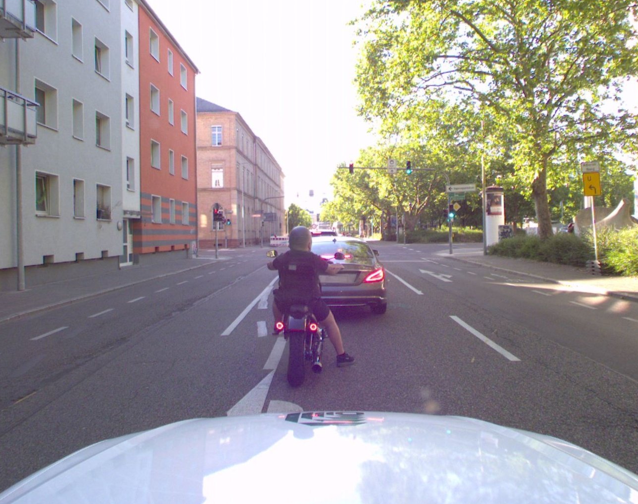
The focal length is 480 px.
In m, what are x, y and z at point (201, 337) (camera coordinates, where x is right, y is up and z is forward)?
(-1.75, -1.24, 7.25)

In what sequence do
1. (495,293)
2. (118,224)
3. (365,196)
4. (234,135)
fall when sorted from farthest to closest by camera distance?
(365,196) → (234,135) → (118,224) → (495,293)

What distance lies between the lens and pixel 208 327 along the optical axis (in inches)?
318

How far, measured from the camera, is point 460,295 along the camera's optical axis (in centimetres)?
1122

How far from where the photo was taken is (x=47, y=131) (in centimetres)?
1471

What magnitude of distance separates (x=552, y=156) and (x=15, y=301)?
80.0ft

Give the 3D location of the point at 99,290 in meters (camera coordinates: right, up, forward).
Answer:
(-6.24, -1.06, 13.72)

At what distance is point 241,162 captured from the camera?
169 feet

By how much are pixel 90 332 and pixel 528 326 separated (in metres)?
7.10

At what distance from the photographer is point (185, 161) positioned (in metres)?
29.7

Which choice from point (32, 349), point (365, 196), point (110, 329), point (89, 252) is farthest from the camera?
point (365, 196)

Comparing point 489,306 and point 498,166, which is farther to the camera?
point 498,166

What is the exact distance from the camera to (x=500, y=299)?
10528 mm

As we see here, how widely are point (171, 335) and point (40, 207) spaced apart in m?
10.5

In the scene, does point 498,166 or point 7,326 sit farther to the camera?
point 498,166

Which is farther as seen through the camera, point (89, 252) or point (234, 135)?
point (234, 135)

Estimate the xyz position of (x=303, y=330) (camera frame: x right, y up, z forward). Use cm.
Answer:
(-15, -76, 482)

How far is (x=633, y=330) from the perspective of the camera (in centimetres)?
732

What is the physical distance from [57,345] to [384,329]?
15.9 feet

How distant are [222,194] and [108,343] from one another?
139ft

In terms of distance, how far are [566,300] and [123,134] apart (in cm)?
1796

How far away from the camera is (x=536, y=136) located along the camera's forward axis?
67.0ft

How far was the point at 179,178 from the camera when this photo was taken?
92.0ft
